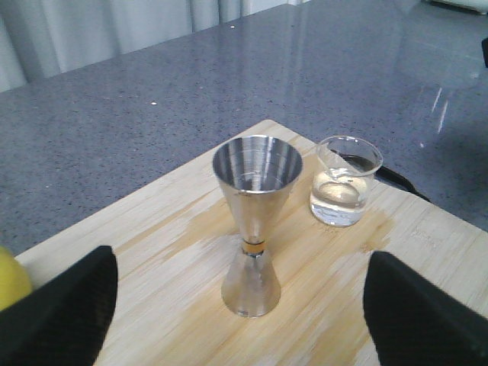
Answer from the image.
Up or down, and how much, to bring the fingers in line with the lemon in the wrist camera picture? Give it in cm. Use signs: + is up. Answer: -6.8
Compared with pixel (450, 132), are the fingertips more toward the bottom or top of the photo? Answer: Bottom
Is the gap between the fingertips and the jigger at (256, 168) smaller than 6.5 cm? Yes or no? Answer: No
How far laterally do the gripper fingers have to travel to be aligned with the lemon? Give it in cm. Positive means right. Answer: -12.9
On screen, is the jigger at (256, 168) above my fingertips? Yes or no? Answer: Yes
